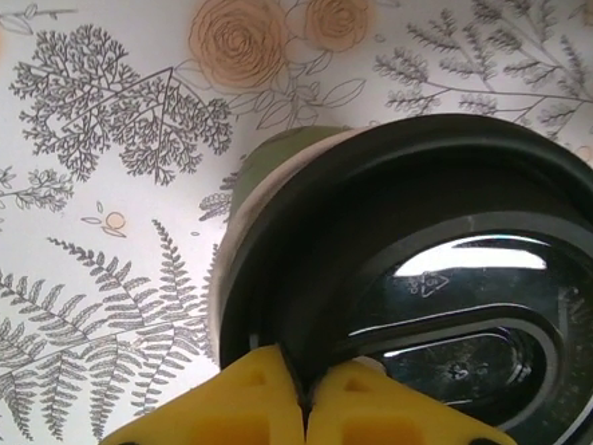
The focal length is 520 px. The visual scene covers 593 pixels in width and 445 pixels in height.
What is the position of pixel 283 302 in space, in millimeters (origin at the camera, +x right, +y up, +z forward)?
(-2, -14, 92)

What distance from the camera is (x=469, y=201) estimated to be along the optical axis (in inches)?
3.28

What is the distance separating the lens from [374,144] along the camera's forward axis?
0.291ft

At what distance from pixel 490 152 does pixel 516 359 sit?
0.040 metres

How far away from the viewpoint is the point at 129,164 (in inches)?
8.43

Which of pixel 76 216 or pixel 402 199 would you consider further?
pixel 76 216

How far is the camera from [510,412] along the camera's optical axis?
10.2 cm

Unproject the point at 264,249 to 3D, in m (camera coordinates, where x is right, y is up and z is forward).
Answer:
(-0.006, -0.005, 0.093)

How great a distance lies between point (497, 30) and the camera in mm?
225

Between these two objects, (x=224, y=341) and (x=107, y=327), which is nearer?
(x=224, y=341)

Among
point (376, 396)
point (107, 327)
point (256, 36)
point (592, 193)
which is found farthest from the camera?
point (107, 327)

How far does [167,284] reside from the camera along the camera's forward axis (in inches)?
9.16

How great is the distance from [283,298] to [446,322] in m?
0.029

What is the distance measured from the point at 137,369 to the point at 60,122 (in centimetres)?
11.5

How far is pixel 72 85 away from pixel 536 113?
20.4 cm

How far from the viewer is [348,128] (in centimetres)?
22.6

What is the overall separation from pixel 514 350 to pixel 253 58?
0.511ft

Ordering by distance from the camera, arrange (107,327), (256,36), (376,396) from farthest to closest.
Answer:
(107,327)
(256,36)
(376,396)

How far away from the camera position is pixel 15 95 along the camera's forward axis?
0.198 meters

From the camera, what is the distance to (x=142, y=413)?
0.249 m

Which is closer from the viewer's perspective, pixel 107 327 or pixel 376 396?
pixel 376 396

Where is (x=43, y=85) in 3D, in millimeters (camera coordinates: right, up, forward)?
(-99, 54, 199)
